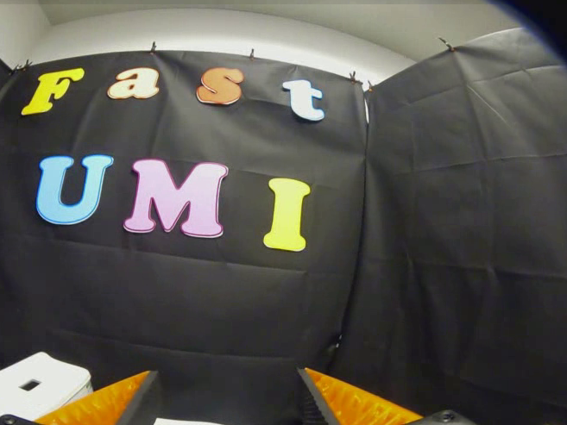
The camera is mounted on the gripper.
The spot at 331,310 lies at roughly 105.0 cm from the camera.
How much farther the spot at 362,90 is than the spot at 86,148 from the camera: 45.3 cm.
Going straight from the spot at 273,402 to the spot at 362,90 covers 180.1 cm.
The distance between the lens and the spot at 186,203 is 97.2 cm.
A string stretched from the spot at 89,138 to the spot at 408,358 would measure 152.1 cm.
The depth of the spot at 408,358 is 73.1 cm.
